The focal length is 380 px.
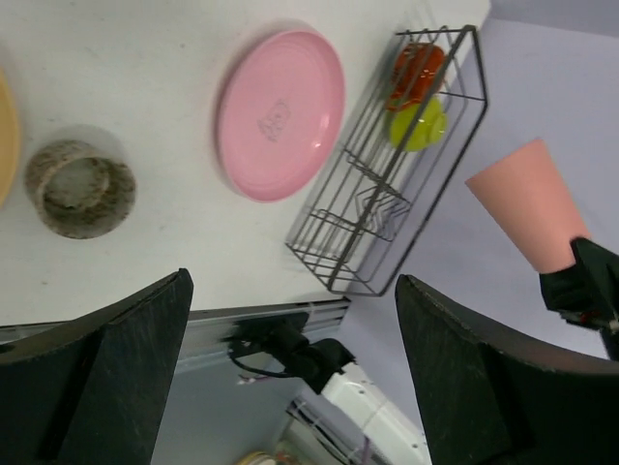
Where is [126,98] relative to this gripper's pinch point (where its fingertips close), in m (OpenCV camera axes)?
(-0.146, -0.131, 0.163)

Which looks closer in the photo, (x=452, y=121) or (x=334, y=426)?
(x=452, y=121)

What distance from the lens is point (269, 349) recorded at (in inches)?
25.91

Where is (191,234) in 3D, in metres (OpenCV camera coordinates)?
(-0.135, 0.000, 0.437)

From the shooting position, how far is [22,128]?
0.269 metres

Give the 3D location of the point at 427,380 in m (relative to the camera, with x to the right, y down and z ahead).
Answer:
(0.035, 0.043, 0.110)

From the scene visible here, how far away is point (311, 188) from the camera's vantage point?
1.896 ft

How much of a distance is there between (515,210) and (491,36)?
0.613m

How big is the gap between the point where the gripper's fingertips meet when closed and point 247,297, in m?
0.452

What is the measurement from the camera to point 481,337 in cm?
8.4

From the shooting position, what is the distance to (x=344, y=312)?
933 mm

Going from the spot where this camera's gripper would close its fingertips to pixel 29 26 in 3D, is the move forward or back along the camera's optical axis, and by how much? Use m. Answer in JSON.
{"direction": "forward", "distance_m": 0.097}

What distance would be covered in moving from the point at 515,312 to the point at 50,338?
81.8 centimetres

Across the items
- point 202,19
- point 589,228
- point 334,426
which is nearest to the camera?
point 202,19

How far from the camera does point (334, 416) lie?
3.077 feet

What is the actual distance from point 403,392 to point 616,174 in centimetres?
60.2

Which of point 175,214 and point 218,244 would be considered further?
point 218,244

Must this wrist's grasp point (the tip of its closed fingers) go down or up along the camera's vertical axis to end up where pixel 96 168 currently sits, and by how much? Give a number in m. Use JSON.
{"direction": "up", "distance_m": 0.074}

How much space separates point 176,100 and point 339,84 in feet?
0.722

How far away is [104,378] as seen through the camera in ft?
0.286

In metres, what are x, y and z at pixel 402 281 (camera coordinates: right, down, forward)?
(0.036, 0.017, 0.142)

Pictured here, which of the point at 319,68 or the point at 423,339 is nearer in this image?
the point at 423,339

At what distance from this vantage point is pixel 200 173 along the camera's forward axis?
0.408 meters

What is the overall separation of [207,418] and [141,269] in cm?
38.2

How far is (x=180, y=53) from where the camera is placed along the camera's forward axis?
330 mm

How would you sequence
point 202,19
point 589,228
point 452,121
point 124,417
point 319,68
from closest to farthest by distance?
point 124,417 < point 202,19 < point 319,68 < point 589,228 < point 452,121

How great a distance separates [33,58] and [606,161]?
2.796 feet
